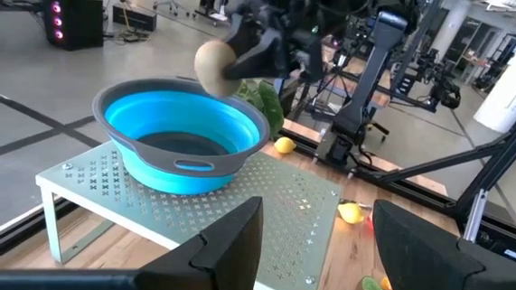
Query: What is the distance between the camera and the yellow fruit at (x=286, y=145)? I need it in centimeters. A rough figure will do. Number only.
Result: 78
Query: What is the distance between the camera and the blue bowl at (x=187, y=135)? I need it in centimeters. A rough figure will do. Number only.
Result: 43
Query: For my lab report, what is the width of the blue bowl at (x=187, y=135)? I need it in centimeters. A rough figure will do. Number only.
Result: 17
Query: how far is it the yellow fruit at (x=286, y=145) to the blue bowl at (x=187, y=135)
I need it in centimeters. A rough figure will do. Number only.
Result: 38
